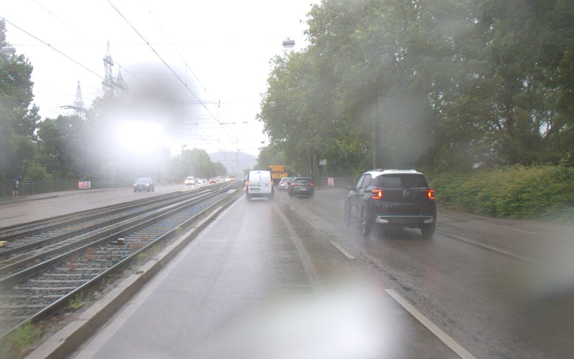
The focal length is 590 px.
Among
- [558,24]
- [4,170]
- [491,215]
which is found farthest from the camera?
[4,170]

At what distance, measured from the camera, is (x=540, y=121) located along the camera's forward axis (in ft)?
84.5

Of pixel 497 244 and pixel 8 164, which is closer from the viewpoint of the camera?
pixel 497 244

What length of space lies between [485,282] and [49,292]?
22.3 ft

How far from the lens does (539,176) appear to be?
20444 mm

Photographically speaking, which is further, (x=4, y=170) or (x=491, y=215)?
(x=4, y=170)

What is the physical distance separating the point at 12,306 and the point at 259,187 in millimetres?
27234

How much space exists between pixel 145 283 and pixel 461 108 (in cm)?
2197

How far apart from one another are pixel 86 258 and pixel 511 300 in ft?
28.9

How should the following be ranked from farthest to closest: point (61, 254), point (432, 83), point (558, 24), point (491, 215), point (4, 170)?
point (4, 170), point (432, 83), point (491, 215), point (61, 254), point (558, 24)

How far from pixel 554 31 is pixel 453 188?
53.1 ft

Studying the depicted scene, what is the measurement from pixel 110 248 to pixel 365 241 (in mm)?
6511

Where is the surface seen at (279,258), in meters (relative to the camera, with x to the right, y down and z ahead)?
(-0.15, 1.38, 10.90)

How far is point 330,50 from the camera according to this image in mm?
47921

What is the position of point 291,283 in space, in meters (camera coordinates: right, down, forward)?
(0.07, 1.42, 8.46)

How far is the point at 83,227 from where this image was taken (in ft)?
71.3

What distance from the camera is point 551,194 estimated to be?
18930mm

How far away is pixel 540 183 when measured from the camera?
20021mm

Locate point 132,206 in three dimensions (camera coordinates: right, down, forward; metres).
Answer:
(-9.37, 1.57, 35.68)

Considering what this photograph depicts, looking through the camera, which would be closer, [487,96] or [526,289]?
[526,289]

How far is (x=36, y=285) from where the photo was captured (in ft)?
33.2

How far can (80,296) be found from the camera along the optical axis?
8.29 metres

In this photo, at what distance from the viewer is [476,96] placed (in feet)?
95.8
